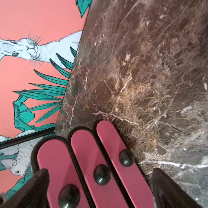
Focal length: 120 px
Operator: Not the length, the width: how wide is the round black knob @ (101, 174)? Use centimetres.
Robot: 2.9 centimeters
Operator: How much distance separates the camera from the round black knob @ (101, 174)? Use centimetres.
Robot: 18.9 centimeters
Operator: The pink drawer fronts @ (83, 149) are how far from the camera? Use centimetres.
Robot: 22.4 centimeters
